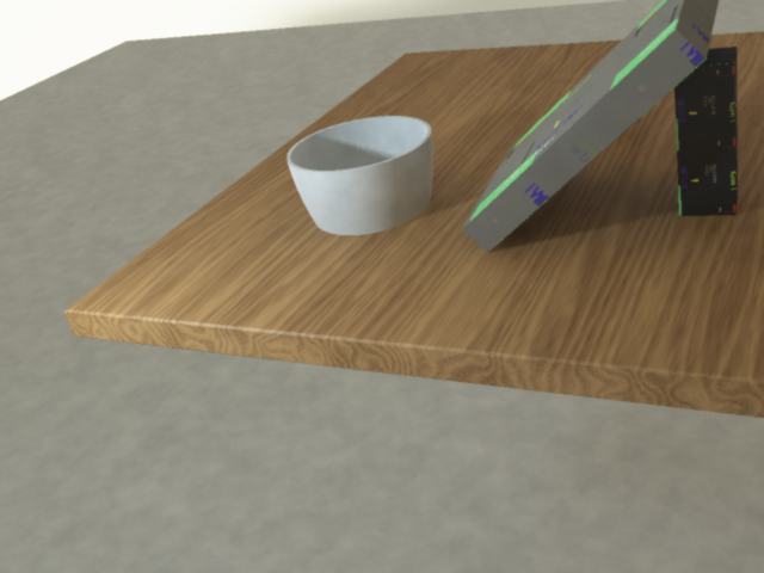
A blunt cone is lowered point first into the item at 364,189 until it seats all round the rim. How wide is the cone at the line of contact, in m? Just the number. 0.135
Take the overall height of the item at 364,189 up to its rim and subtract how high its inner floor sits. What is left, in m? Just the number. 0.067
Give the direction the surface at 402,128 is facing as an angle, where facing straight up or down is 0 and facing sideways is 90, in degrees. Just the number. 86
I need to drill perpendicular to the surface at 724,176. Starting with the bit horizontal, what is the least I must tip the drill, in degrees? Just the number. 0
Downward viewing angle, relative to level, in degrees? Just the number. 28
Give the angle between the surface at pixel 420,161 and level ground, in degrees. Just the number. 85
